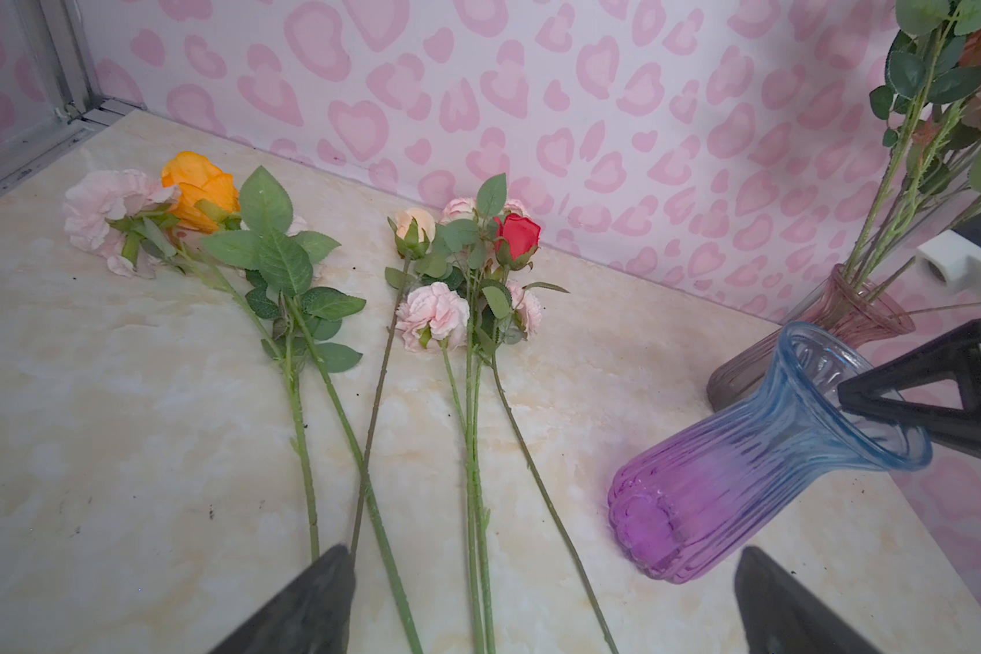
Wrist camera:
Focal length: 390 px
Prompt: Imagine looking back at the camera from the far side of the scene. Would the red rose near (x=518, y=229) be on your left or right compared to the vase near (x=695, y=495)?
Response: right

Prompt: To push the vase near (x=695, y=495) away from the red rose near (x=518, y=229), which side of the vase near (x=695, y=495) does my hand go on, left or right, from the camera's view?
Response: left

